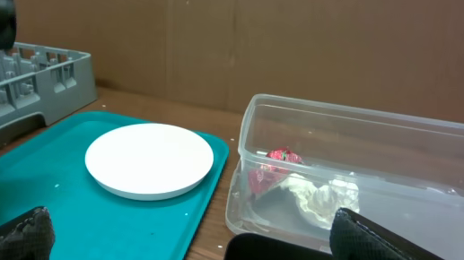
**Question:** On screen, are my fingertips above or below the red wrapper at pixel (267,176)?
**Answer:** Below

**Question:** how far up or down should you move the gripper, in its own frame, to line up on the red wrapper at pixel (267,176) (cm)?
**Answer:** Down by 11.1 centimeters

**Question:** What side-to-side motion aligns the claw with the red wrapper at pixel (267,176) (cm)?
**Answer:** Right by 7.9 centimeters

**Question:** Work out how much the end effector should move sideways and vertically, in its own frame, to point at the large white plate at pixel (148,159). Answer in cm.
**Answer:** Left by 6.6 centimeters, down by 17.2 centimeters

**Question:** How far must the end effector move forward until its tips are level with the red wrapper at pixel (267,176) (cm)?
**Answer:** Roughly 17.8 centimeters

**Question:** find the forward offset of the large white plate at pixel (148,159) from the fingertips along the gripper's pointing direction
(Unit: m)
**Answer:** Roughly 0.304 meters

